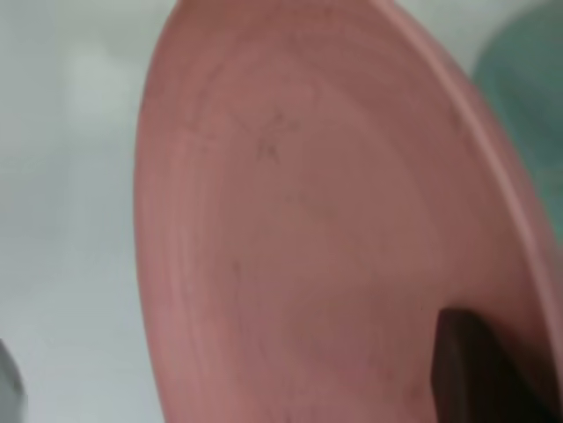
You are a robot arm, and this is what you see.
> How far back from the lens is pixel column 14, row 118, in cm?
I'd estimate 36.5cm.
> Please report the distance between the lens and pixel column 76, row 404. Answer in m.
Pixel column 76, row 404 sits about 0.328m away.
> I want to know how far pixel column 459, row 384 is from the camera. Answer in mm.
Approximately 97mm.
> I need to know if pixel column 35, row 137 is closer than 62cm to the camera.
Yes
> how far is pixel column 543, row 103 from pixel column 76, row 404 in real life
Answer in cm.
Somewhere around 31.6cm.
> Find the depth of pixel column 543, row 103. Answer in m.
Its depth is about 0.281m.
